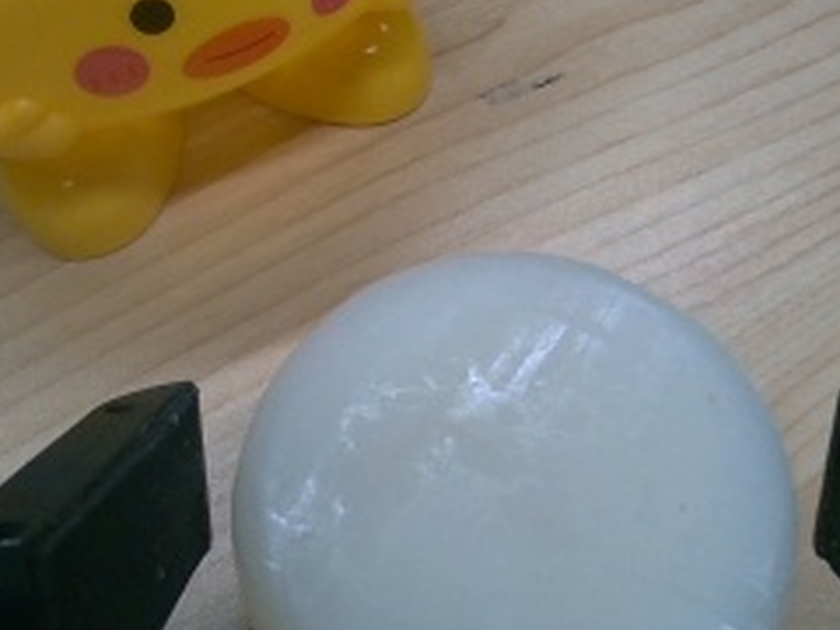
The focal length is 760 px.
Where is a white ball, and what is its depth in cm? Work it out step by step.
Position in the image: (512, 502)
Edges: (236, 526), (792, 526)
Apparent span = 792 - 236 = 556 px
Actual span ~ 6.3 cm
Distance from the camera = focal length * actual span / apparent span = 760 * 6.3 / 556 = 8.6 cm
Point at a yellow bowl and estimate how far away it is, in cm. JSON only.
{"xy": [43, 57], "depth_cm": 10.1}
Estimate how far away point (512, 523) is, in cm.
8.2
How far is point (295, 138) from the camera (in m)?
0.15
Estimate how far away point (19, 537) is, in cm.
6.1
